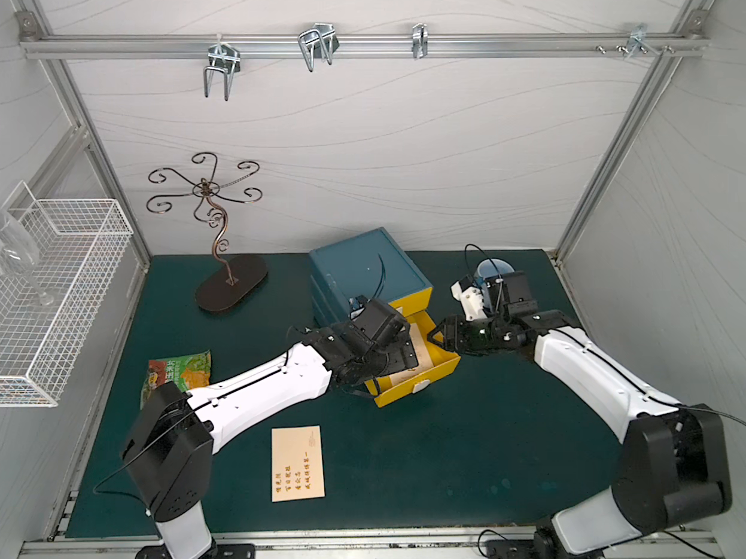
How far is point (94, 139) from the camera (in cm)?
96.4
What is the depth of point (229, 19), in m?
0.80
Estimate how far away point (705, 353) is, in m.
0.80
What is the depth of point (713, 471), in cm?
45.2
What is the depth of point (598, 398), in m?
0.53
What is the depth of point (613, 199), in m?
1.06
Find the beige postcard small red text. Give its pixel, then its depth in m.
(298, 472), 0.858 m
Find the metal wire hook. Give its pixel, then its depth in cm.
(322, 39), 76.9 cm
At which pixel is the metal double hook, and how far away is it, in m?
(225, 58), 0.798 m
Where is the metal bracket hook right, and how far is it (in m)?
(637, 40), 0.783 m
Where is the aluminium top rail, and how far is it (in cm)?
(50, 46), 79.5 cm
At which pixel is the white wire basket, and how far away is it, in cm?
(45, 280), 68.0 cm
